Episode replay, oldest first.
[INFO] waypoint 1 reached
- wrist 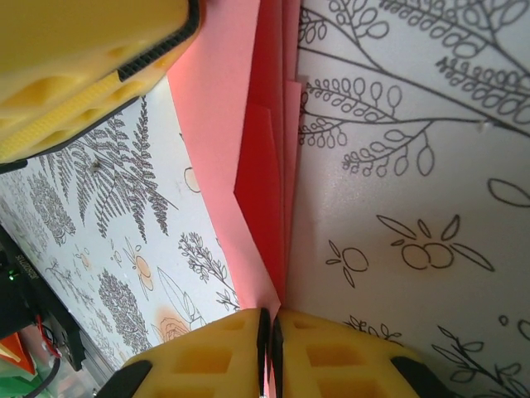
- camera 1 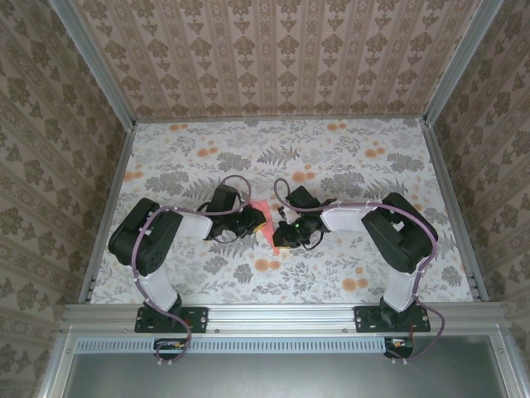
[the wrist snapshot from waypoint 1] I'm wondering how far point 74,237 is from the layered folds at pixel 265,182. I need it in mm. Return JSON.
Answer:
{"answer_mm": 173}
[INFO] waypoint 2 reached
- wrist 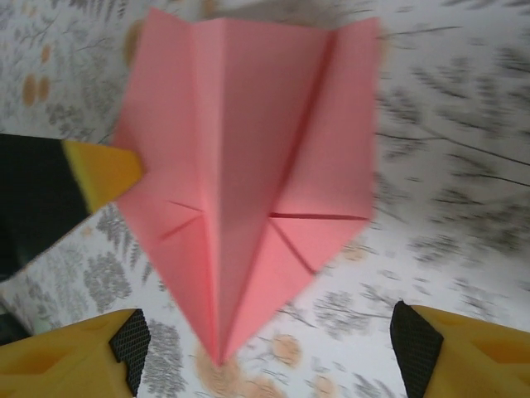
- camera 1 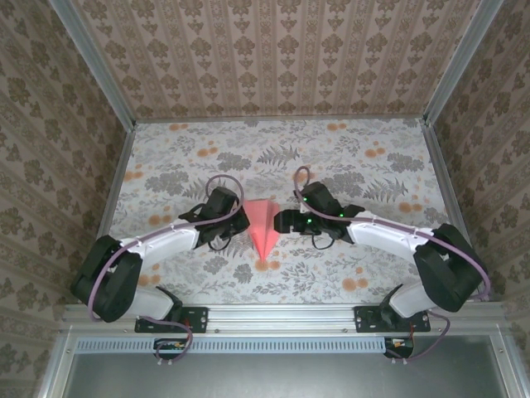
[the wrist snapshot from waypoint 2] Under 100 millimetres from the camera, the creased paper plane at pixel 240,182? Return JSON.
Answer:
{"answer": false}
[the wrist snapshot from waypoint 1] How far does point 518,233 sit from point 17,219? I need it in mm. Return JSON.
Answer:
{"answer_mm": 367}
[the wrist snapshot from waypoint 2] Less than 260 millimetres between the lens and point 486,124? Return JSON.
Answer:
{"answer": true}
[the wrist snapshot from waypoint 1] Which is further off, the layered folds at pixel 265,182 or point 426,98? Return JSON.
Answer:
{"answer": "layered folds at pixel 265,182"}
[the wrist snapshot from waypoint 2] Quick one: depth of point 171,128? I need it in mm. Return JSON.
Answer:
{"answer_mm": 179}
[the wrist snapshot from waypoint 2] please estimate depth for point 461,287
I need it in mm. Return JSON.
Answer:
{"answer_mm": 133}
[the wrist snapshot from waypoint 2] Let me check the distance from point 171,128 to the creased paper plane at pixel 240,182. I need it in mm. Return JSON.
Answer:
{"answer_mm": 51}
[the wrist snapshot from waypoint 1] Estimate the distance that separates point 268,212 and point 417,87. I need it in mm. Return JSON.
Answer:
{"answer_mm": 40}
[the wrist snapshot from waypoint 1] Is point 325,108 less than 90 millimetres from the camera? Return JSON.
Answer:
{"answer": true}
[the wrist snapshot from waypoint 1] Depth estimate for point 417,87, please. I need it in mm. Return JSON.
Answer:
{"answer_mm": 50}
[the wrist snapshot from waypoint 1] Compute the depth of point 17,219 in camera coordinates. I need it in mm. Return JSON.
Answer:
{"answer_mm": 297}
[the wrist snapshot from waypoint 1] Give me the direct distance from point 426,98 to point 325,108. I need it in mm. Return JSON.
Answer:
{"answer_mm": 18}
